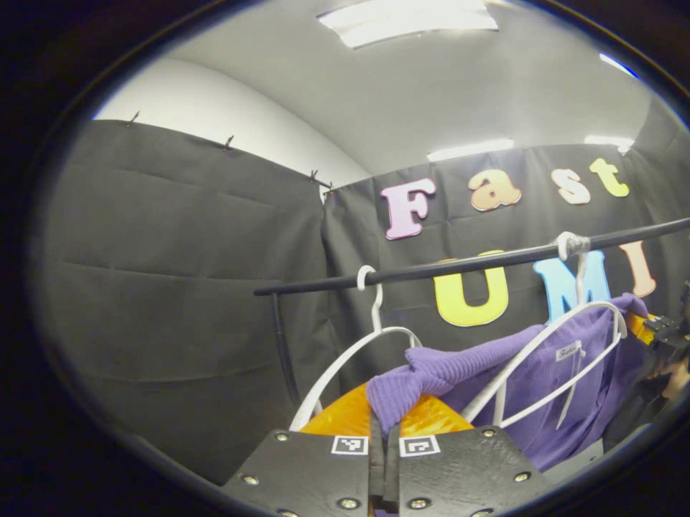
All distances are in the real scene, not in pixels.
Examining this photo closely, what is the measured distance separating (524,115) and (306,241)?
2652mm

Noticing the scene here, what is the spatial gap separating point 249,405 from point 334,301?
71.1 cm

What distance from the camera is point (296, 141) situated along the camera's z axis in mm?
1790

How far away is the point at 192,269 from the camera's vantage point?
0.733 m

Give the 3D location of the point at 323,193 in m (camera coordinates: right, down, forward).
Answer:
(-0.153, -0.485, 1.458)

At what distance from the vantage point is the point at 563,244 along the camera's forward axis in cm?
16.8

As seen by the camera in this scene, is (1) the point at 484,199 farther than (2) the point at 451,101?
No

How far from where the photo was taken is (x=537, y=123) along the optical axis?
141.9 cm

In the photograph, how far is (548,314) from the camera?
0.569 metres

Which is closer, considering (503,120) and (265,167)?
(265,167)

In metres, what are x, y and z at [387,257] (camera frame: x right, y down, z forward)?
(0.201, -0.006, 1.089)

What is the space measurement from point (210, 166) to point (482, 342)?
1458mm

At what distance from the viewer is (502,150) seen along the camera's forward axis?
910mm

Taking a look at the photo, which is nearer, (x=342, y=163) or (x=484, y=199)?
(x=484, y=199)

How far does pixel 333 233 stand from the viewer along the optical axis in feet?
4.141

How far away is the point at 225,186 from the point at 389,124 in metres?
2.046

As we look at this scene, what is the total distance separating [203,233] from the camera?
2.635 feet

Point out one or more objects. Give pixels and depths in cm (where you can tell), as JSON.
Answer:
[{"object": "white hanger", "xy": [551, 345]}, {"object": "purple garment", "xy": [558, 373]}, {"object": "black rail", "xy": [480, 262], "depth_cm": 23.2}]
